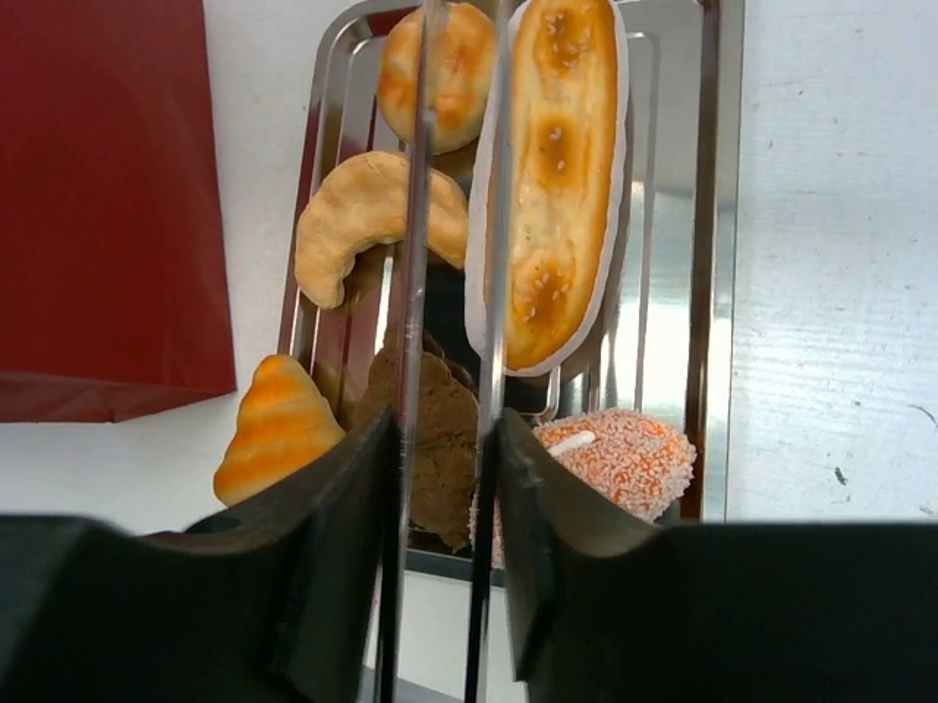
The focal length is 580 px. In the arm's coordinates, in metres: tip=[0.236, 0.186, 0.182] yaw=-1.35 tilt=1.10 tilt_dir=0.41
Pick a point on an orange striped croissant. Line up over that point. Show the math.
Orange striped croissant: pixel (287, 428)
Spot straight below the gripper: (565, 445)
Offset right in the image ≈ -0.138 m
Offset up in the image ≈ 0.007 m
Image right, in the arm's axes = (cos(yaw), sin(yaw)) = (cos(-1.35), sin(-1.35)) = (0.219, -0.976)
Image up, in the arm's axes = (-sin(yaw), cos(yaw)) = (0.976, 0.219)
Move = offset right × image right + offset up × image up = -0.138 × (0.219, -0.976) + 0.007 × (0.976, 0.219) = (-0.023, 0.136) m
Target = tip + move = (0.236, 0.186) + (-0.023, 0.136) = (0.213, 0.322) m
Distance to move = √((-0.023)² + 0.136²) = 0.138 m
Already lined up (within 0.02 m)? 0.138 ≥ 0.02, so no
